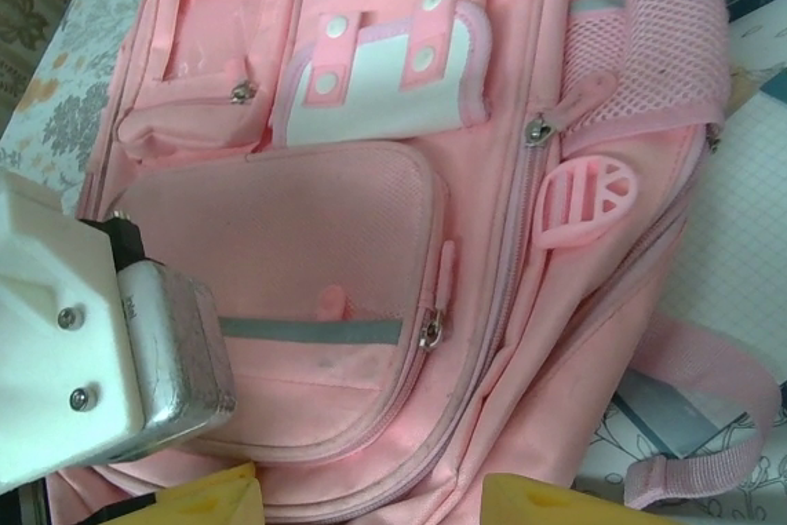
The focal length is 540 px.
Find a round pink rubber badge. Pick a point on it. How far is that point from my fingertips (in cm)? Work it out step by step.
Where the fingertips would meet: pixel (372, 500), depth ≈ 9.3 cm
Round pink rubber badge: pixel (583, 193), depth ≈ 19.4 cm
Ahead = object depth - fingertip depth = 19.4 - 9.3 = 10.1 cm
Right of the fingertips ≈ 7.8 cm
Down from the fingertips ≈ -7.3 cm
Straight-line distance = √(ahead² + right² + down²) = √(10.1² + 7.8² + (-7.3)²) = 14.7 cm
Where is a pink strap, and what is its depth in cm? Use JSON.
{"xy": [713, 365], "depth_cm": 21.4}
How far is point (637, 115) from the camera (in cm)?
19.8
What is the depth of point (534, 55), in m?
0.229
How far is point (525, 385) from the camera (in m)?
0.186
